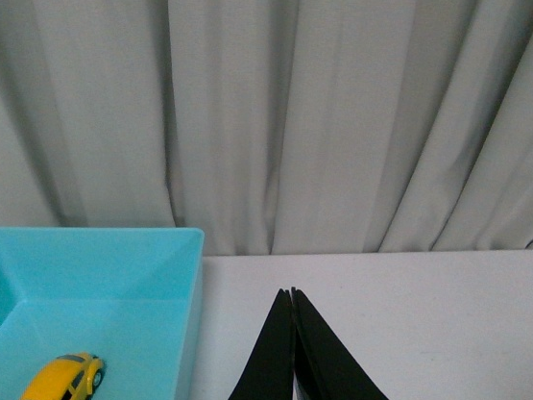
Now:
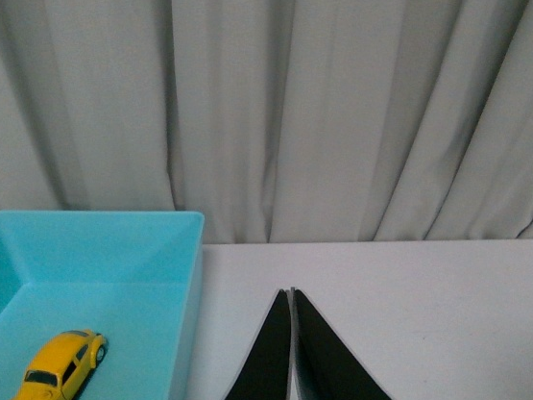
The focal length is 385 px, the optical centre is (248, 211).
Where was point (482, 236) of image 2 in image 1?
[490, 246]
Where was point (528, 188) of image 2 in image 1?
out of view
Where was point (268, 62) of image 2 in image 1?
[270, 72]
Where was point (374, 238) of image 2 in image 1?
[379, 250]
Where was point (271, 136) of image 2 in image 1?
[273, 147]
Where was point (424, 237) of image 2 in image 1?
[431, 248]
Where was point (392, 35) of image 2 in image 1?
[400, 43]
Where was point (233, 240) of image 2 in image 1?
[235, 252]
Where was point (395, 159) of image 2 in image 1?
[401, 169]
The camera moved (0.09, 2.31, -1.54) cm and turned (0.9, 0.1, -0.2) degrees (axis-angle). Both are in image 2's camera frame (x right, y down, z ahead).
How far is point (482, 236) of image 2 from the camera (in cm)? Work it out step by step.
Match in image 1: (490, 246)
Lens distortion: small
Without the rotation = (490, 246) rotated by (-0.9, -0.1, 0.2) degrees = (489, 253)
Parallax in y = 253 - 236 = 17 px
Pixels from centre = 253 - 211 = 42 px
Depth = (focal length * move down - pixels from centre * move ahead) / parallax = (385 * 2.31 - 42 * (-1.54)) / 17 = (889.35 - (-64.68)) / 17 = 954.03 / 17 = 56.1 cm
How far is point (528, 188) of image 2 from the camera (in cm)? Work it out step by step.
Match in image 1: out of view, so can't triangulate
Estimated depth: about 48.9 cm
